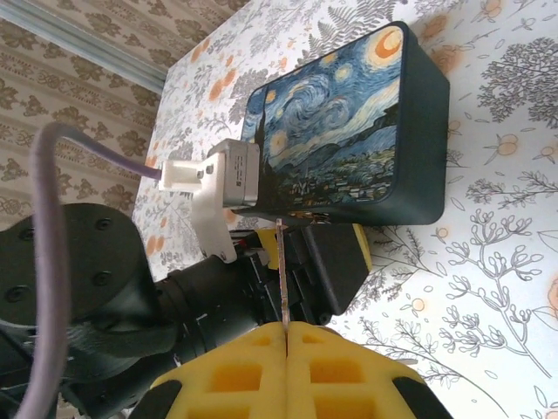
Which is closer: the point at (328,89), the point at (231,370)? the point at (231,370)
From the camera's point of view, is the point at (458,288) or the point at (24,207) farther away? the point at (24,207)
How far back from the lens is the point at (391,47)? approx. 22.5 cm
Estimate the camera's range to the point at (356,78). approx. 24.2 cm
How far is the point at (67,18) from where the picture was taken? approx. 71.6 cm
